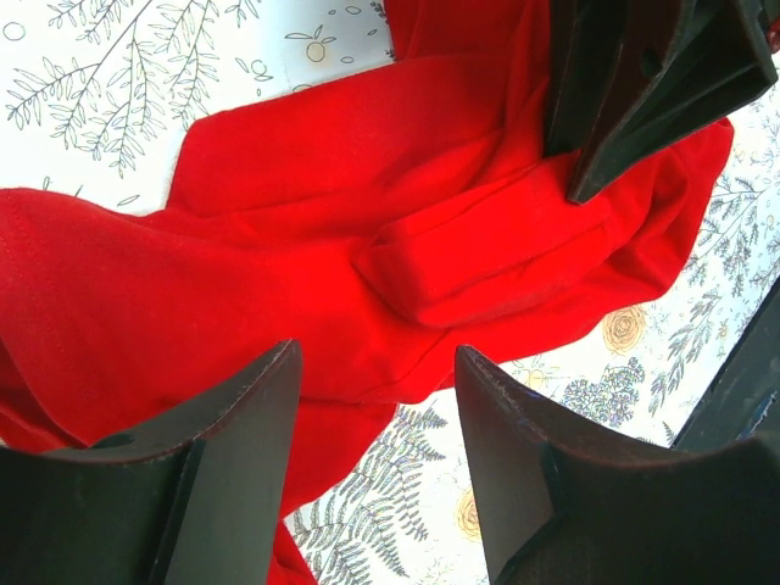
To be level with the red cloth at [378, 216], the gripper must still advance 7.0 cm.
